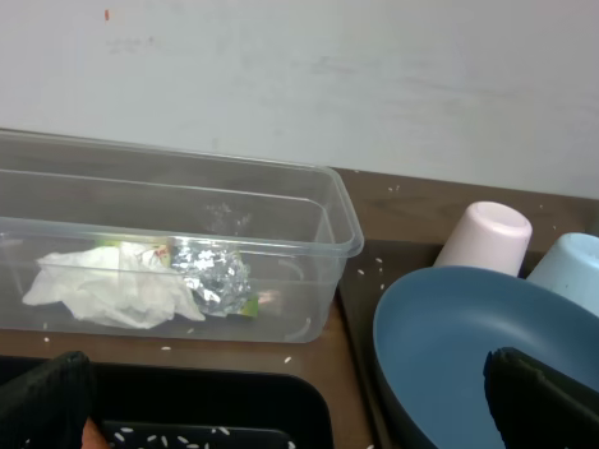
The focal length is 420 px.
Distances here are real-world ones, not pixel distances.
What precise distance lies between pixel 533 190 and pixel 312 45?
0.423 metres

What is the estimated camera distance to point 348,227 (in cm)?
28.9

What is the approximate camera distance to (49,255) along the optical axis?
0.805ft

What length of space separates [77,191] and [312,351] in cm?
24.0

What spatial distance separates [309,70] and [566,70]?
35.2 cm

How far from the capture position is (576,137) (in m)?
0.622

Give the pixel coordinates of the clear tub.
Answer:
(136, 237)

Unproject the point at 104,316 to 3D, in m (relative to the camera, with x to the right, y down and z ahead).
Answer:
(-0.134, 0.064, 0.281)

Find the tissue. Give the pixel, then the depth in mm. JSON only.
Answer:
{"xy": [105, 288], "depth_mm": 266}

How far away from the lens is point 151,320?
0.286 m

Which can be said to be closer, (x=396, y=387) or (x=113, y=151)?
(x=396, y=387)

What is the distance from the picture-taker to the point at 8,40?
1.638ft

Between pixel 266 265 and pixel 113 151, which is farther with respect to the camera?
pixel 113 151

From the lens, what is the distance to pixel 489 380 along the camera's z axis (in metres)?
0.097

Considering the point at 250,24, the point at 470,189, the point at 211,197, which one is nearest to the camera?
the point at 211,197

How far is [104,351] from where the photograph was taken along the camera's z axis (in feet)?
0.922

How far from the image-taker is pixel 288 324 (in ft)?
0.995

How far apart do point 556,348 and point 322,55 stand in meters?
0.415

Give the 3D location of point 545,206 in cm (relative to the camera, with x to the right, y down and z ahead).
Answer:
(37.0, -2.8, 62.7)
